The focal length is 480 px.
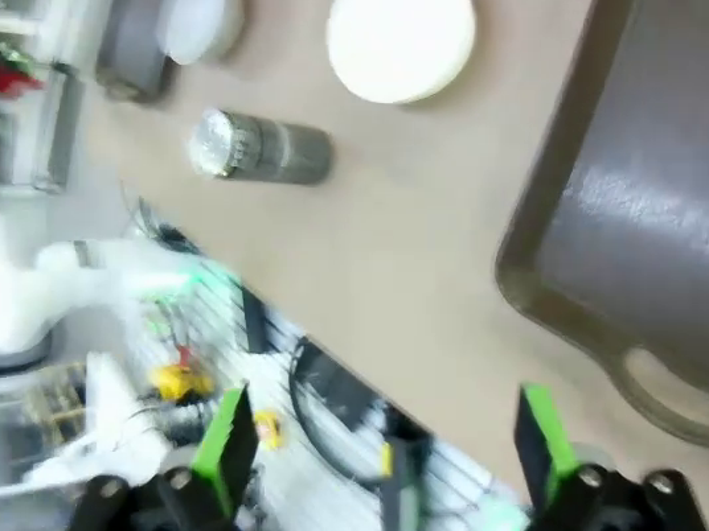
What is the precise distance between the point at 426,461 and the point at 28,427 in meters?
3.081

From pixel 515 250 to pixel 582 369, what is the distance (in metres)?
0.091

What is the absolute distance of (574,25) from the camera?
10.59 inches

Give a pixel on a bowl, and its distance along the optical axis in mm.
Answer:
[401, 24], 317 mm

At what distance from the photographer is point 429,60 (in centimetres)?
30.7

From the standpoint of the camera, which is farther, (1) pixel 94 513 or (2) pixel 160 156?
(2) pixel 160 156

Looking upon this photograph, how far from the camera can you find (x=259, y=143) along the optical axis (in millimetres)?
342

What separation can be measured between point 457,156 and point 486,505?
1.238 feet

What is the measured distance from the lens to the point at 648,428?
0.255m

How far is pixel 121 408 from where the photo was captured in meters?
0.991

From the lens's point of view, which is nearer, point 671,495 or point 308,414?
point 671,495

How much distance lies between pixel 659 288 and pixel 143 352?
0.998 m

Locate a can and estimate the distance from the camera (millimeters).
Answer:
(262, 149), 347 millimeters

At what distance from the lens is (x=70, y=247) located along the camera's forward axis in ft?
2.402

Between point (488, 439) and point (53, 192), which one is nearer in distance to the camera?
point (488, 439)

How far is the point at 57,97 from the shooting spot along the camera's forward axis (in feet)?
11.121

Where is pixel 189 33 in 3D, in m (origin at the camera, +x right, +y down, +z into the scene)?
(-0.182, -0.251, 0.460)

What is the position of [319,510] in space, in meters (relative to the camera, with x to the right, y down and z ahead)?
(-0.056, 0.372, 0.663)

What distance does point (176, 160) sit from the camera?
0.583 m
